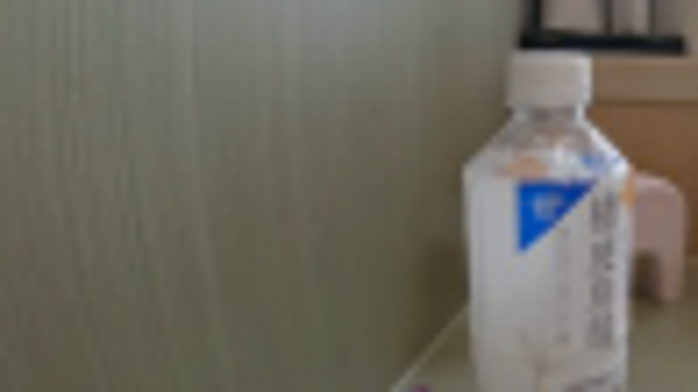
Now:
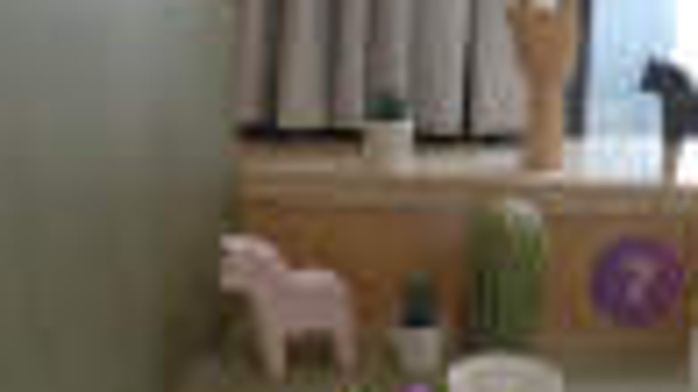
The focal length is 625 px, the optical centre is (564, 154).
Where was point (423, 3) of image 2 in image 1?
out of view
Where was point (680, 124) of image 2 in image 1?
out of view
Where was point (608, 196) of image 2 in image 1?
out of view
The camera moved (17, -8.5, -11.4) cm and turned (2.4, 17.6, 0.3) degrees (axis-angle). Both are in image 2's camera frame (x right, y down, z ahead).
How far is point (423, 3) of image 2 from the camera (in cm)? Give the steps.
Match in image 1: out of view, so can't triangulate
Estimated depth ≈ 96.4 cm
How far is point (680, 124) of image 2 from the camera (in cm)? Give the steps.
Match in image 1: out of view, so can't triangulate
Estimated depth ≈ 80.2 cm
